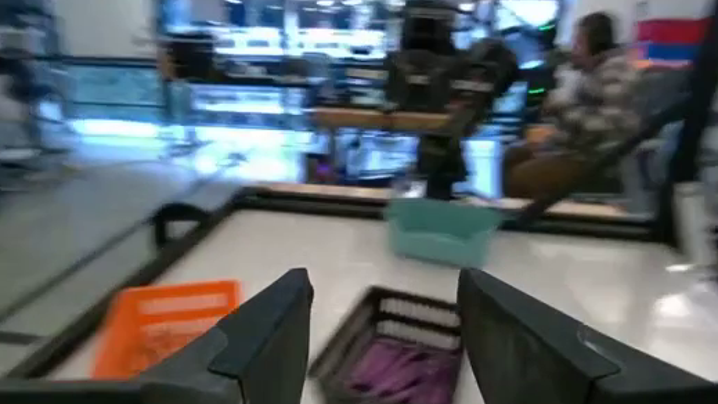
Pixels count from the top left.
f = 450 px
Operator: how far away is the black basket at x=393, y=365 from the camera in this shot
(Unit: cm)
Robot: Around 42.7 centimetres.
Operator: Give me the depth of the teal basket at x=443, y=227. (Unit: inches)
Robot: Around 28.7 inches.
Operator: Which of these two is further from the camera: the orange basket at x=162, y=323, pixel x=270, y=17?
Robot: Pixel x=270, y=17.
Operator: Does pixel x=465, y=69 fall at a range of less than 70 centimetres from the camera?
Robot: Yes.
